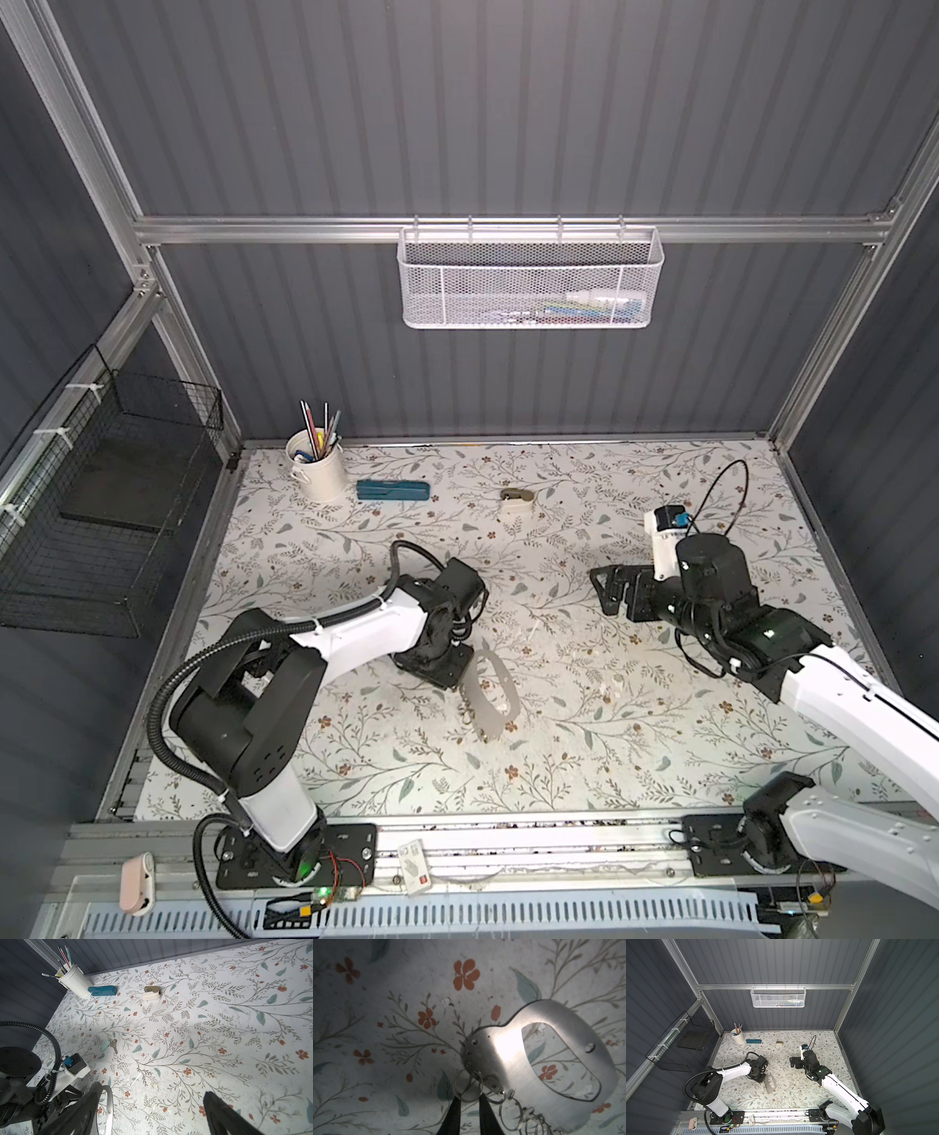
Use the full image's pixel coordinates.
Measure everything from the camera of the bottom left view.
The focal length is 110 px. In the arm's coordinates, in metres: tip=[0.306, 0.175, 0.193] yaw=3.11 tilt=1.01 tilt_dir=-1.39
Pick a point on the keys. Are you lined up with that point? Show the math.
Keys: at (104, 1045)
Spot straight below the gripper: (176, 1098)
Gap right in the image ≈ -0.222 m
Gap up in the image ≈ 0.152 m
Image right, in the arm's axes = (cos(yaw), sin(yaw)) = (cos(3.11), sin(3.11)) = (-1.000, 0.032)
Image up, in the arm's axes = (-sin(yaw), cos(yaw)) = (-0.032, -1.000)
Move = gap right × image right + gap up × image up = -0.222 × (-1.000, 0.032) + 0.152 × (-0.032, -1.000) = (0.217, -0.159) m
Goal = tip + move = (0.306, 0.175) + (0.217, -0.159) = (0.523, 0.016) m
Length of the move = √(0.217² + (-0.159)²) = 0.269 m
Lined up (within 0.02 m)? 0.269 ≥ 0.02, so no
